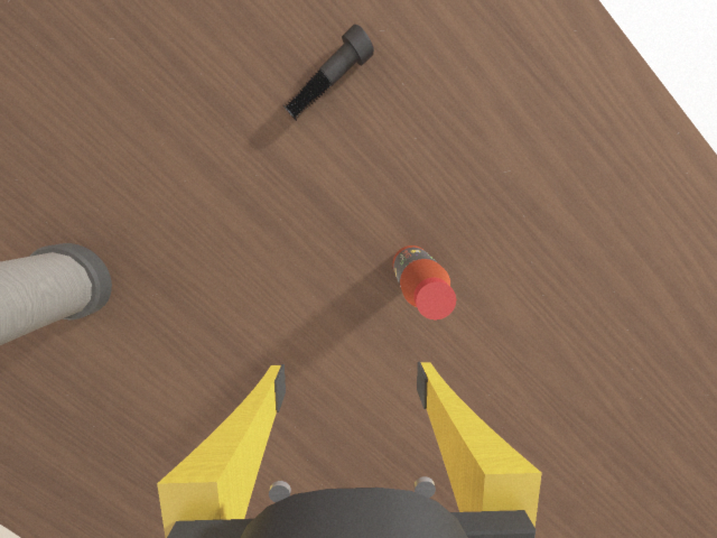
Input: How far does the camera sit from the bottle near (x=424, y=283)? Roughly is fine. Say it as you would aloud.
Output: Twenty-four centimetres
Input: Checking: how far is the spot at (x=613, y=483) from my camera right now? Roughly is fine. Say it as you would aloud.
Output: Forty-three centimetres
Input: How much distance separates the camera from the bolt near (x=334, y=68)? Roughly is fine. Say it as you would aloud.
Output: Thirty-one centimetres
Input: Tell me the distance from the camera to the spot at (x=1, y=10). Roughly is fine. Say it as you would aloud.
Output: Thirty-two centimetres
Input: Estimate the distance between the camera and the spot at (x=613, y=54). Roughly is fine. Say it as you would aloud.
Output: Thirty-two centimetres
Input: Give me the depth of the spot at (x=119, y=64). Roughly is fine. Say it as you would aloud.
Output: Thirty-three centimetres
